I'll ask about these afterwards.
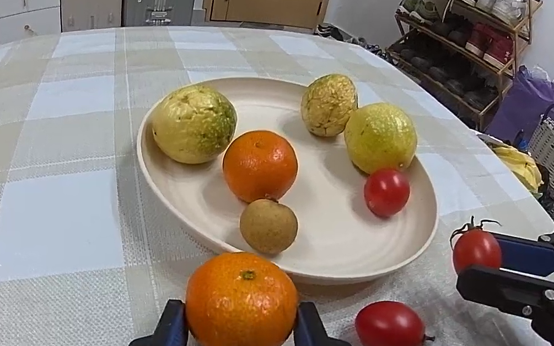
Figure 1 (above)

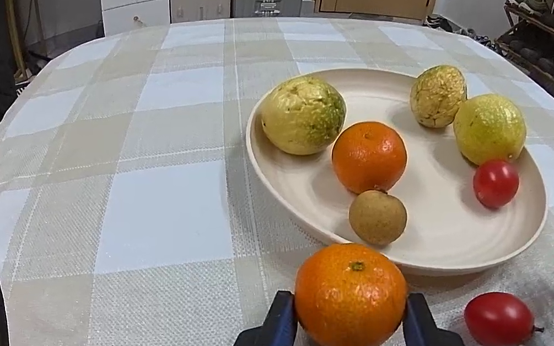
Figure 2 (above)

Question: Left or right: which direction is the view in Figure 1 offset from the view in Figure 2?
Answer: right

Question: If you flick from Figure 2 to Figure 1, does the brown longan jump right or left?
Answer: left

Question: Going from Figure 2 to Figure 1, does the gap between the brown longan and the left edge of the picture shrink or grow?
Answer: shrink

